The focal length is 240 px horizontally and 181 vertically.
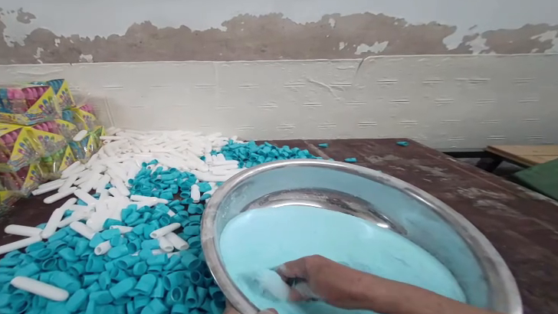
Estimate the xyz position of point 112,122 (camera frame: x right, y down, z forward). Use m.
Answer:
(-0.618, -0.176, 0.770)

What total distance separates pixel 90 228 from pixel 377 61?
42.46 inches

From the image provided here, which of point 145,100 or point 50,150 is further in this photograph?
point 145,100

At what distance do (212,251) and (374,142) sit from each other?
39.47 inches

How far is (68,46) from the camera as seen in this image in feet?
1.941

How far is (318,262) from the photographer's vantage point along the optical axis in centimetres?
32.0

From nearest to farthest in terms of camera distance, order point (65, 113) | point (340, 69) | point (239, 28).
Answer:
point (65, 113)
point (239, 28)
point (340, 69)

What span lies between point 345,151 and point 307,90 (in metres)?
0.330

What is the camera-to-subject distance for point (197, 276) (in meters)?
0.334

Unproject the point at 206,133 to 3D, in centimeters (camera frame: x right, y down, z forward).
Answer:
(-28.2, -12.4, 90.8)

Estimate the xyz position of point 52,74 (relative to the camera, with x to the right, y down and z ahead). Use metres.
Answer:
(-0.747, -0.379, 0.621)

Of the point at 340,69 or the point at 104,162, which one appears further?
the point at 340,69

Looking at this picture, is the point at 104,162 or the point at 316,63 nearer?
the point at 104,162

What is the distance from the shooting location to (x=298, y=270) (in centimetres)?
32.2

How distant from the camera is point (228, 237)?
39.2cm

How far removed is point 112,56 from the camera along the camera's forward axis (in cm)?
65.5

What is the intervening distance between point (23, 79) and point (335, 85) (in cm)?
110.4

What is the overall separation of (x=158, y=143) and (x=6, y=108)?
43.0cm

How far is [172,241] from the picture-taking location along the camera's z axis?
1.288 ft

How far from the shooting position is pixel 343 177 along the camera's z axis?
505 millimetres

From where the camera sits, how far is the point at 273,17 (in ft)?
2.498

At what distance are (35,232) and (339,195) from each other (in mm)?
635

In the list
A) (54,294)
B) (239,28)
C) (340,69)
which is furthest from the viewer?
(340,69)
